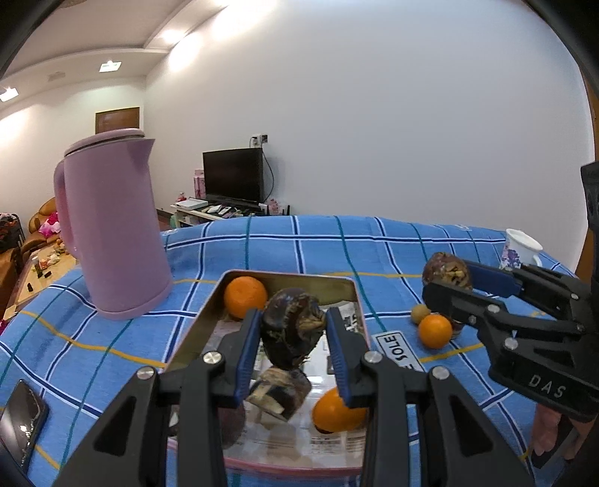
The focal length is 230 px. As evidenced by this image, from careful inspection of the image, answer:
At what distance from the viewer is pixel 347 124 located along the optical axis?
4.181 feet

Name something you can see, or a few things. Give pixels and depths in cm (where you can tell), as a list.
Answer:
- small yellow fruit [419, 313]: 23.7 cm
- metal tray [292, 276]: 25.7 cm
- dark wrinkled fruit [290, 337]: 10.7 cm
- dark phone [23, 420]
- tall pink kettle [112, 225]: 19.6 cm

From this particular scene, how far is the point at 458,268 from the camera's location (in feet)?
0.394

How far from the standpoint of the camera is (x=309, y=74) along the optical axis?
1257 mm

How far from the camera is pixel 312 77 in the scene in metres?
1.254

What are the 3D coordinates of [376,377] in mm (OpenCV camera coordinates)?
(29, 42, 67)

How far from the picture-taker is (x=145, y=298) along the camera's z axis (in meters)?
0.248

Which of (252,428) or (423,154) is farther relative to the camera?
(423,154)

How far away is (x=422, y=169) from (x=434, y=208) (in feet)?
0.793

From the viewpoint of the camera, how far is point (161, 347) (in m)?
0.198

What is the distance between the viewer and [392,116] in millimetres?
1093

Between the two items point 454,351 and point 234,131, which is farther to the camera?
point 234,131

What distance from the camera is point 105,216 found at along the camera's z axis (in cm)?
18.7

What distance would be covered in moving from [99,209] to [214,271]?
19.6cm

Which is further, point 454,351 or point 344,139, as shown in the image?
point 344,139

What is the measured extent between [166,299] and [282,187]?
1.583m

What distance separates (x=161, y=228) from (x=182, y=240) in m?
2.998

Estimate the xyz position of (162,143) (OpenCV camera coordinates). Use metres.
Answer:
(-1.910, -1.649, 2.650)
